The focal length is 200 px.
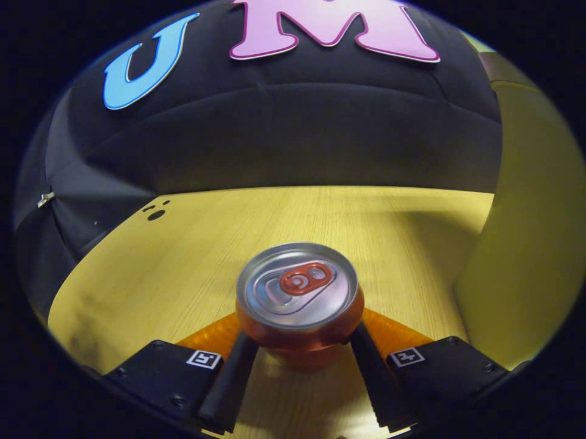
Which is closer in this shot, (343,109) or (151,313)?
(151,313)

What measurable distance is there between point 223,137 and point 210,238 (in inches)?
9.27

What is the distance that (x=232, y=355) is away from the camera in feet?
0.23

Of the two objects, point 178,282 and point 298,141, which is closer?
point 178,282

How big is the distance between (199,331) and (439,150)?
0.47 meters

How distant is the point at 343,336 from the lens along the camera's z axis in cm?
7.8

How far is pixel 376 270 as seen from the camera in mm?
224

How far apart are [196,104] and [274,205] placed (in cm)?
29.9

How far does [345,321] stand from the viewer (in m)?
0.08

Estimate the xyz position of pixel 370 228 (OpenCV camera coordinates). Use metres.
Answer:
(0.125, 0.017, 0.301)

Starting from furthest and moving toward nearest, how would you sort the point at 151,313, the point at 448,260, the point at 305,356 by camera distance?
1. the point at 448,260
2. the point at 151,313
3. the point at 305,356

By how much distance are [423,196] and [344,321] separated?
417 millimetres

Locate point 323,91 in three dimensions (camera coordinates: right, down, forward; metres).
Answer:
(0.048, -0.244, 0.260)

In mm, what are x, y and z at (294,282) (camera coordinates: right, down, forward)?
(1, 33, 86)

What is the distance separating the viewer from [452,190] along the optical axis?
1.257ft

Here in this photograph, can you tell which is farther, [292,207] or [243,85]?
[292,207]

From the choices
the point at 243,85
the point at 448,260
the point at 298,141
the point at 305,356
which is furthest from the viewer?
the point at 298,141

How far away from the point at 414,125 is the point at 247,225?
380 millimetres

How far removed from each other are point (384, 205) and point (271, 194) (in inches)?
9.99

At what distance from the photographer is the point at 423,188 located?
404 mm

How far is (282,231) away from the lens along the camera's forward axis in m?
0.32

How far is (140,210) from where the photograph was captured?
501 millimetres

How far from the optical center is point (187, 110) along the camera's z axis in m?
0.30
